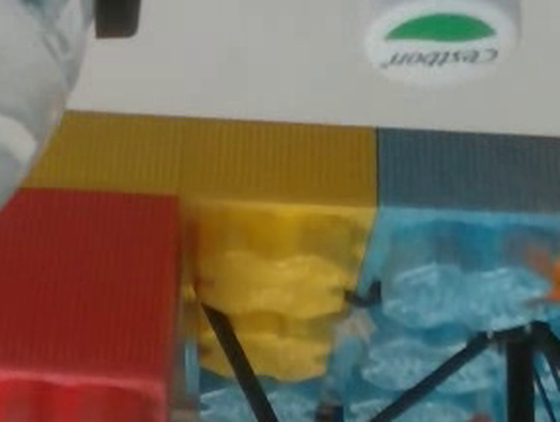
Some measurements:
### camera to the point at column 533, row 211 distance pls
roughly 89.4 centimeters

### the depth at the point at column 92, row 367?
roughly 82.8 centimeters

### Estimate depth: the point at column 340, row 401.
roughly 124.3 centimeters

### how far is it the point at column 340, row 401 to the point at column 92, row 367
roughly 46.6 centimeters

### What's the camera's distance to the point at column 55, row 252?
roughly 86.9 centimeters

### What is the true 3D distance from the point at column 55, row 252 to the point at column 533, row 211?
roughly 35.4 centimeters

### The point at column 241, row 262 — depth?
roughly 90.8 centimeters

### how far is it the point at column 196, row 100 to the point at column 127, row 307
roughly 28.6 centimeters

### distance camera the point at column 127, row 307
roughly 85.3 centimeters

